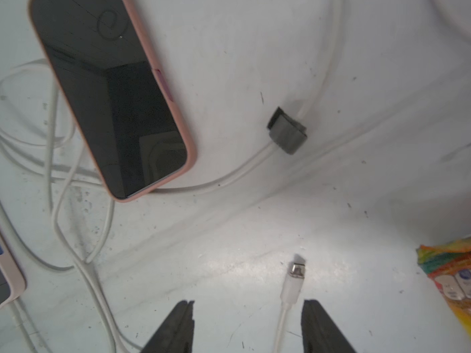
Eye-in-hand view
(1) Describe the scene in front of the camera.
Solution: A phone with a dark screen and a pinkish edge lies on a pale, slightly marked surface, with white cables looped around and beneath it. A small dark grey piece is attached to one cable, and another cable's connector end lies near the dark gripper fingertips. Part of a second device shows at the left edge, and a colourful, mostly orange item is at the right.
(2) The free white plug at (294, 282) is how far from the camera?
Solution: 14.6 centimetres.
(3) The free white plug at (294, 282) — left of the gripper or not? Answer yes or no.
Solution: No.
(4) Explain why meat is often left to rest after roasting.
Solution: Resting lets the juices settle back through the meat, so less runs out when it is carved.
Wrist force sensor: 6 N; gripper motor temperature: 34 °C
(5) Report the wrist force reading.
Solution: 6 N
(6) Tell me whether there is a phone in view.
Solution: Yes, a phone is lying on the surface.
